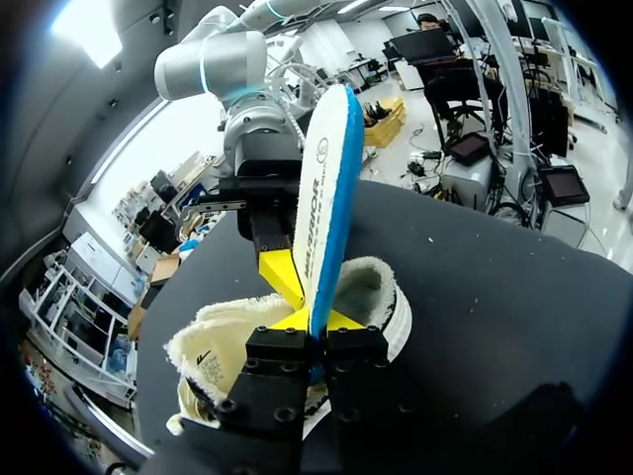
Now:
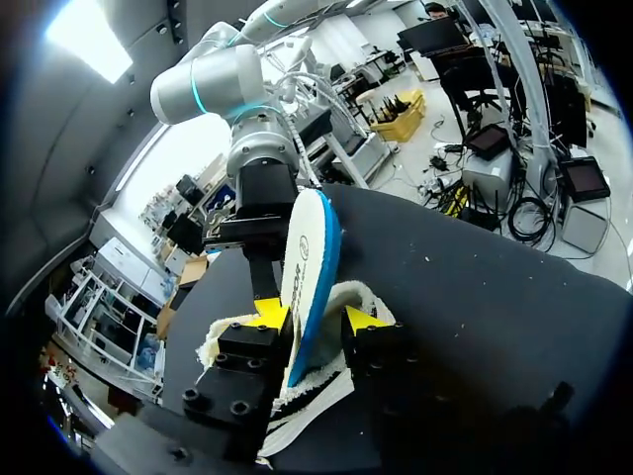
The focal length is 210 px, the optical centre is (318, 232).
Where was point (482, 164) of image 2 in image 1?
[461, 170]
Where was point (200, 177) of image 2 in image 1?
[174, 174]
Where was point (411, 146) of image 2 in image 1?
[389, 152]
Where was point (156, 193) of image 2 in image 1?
[131, 188]
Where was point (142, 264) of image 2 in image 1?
[114, 262]
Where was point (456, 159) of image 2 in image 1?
[434, 166]
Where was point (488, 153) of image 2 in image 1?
[468, 159]
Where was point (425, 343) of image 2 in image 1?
[441, 320]
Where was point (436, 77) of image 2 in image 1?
[419, 87]
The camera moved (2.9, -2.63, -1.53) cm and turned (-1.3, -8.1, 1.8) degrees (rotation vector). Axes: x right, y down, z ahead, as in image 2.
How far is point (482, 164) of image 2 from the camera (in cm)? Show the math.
Match in image 1: (461, 170)
Lens distortion: too large to triangulate
Estimated depth: about 68.1 cm
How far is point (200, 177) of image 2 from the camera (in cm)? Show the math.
Match in image 1: (174, 174)
Lens distortion: too large to triangulate
Estimated depth: about 377.5 cm
